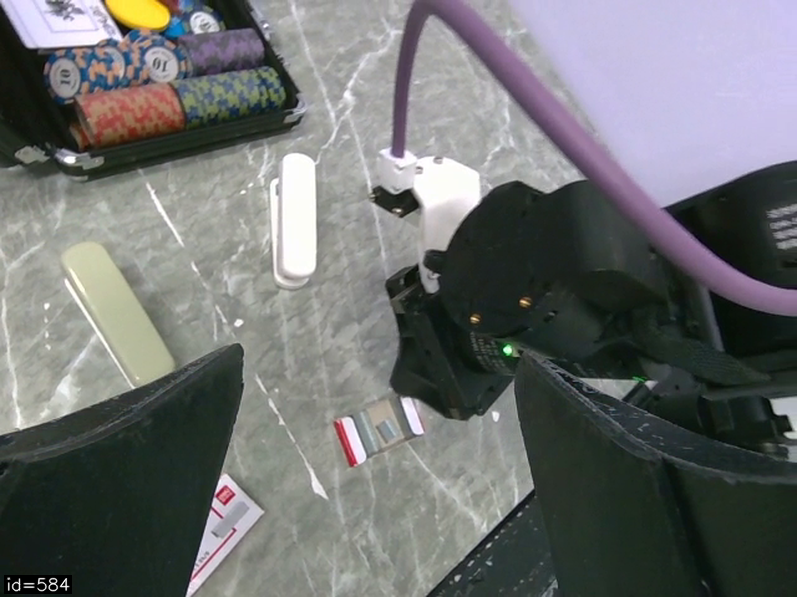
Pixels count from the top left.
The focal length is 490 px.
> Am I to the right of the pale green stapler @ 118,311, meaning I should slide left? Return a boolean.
True
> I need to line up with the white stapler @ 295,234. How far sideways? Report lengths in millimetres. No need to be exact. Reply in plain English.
Close to 77 mm left.
